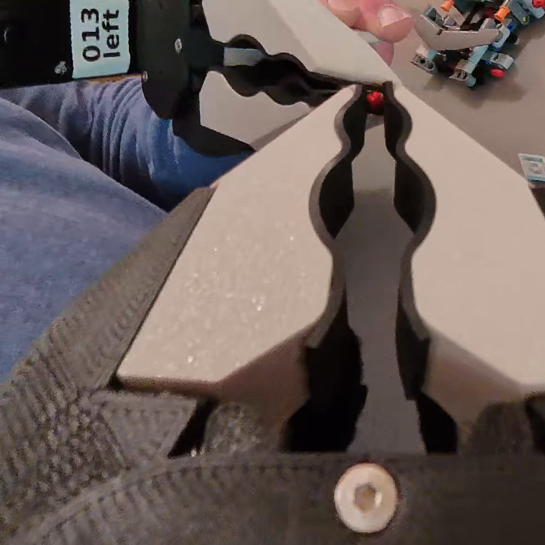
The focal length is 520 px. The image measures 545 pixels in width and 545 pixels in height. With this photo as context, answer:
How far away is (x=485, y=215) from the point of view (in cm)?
8.4

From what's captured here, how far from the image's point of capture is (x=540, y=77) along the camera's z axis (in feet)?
0.918

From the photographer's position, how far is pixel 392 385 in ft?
1.002

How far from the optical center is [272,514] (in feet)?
0.185

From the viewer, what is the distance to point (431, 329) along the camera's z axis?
0.234ft

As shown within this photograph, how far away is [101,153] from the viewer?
431 mm

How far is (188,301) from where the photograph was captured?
8.0 cm

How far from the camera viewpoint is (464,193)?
88 millimetres
